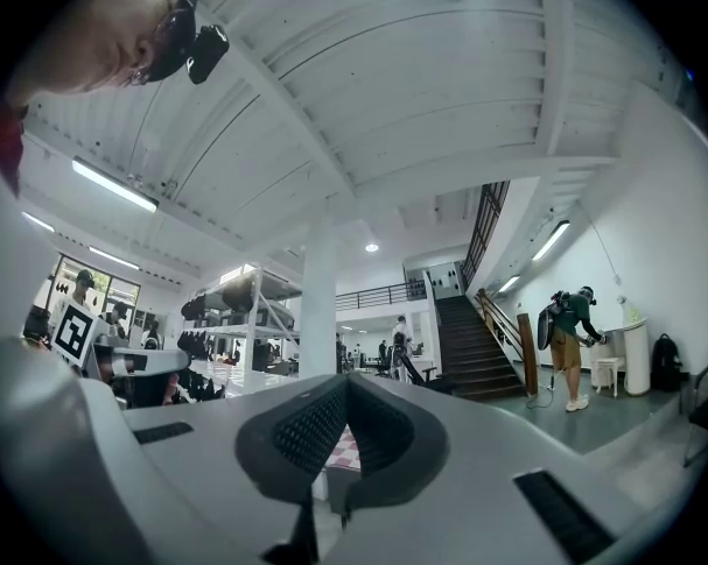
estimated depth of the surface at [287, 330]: 4 ft
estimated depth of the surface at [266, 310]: 4 ft
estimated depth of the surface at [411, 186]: 5 ft
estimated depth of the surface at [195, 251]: 8 ft
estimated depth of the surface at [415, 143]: 4 ft
